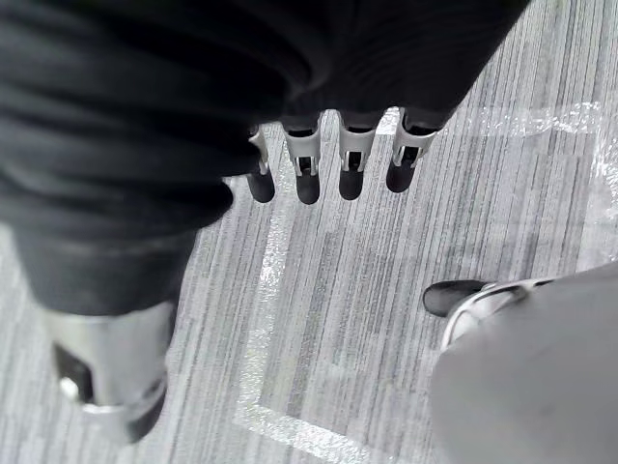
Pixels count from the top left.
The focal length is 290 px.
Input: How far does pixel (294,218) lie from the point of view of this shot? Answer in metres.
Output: Somewhere near 0.639m.
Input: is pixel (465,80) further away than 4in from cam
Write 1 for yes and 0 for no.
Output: 0
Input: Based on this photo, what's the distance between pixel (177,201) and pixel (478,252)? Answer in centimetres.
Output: About 58.9cm apart.
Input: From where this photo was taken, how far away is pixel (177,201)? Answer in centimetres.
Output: 6.1cm, roughly.
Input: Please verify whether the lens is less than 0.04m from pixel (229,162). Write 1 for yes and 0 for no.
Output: 0
